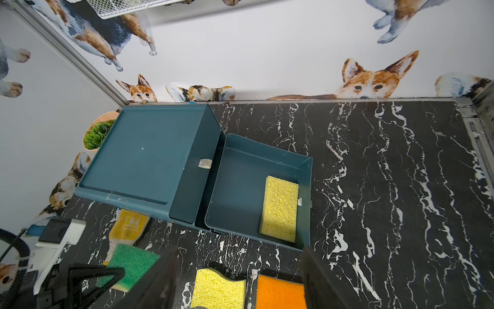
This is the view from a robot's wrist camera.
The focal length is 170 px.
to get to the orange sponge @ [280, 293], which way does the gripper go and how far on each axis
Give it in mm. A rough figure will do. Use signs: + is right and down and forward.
76, 276, 124
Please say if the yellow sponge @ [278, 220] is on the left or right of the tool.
right
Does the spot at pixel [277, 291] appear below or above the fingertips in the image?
below
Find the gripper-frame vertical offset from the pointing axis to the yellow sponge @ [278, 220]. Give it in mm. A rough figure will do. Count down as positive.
195
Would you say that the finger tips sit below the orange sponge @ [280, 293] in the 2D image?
no
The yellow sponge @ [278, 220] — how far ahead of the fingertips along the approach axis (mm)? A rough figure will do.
216
